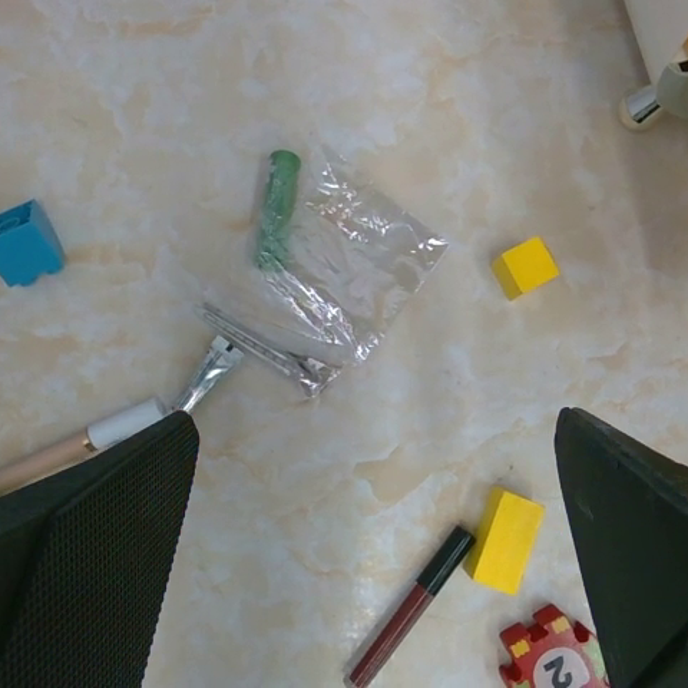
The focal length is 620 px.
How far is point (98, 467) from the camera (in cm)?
10.4
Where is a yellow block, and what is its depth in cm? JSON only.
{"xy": [506, 531], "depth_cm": 32.8}
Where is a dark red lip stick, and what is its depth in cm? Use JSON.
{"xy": [456, 545], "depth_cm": 33.7}
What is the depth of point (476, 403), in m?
0.359
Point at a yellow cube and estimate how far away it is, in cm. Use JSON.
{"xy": [523, 268], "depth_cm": 34.5}
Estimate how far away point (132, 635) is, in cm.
10.9
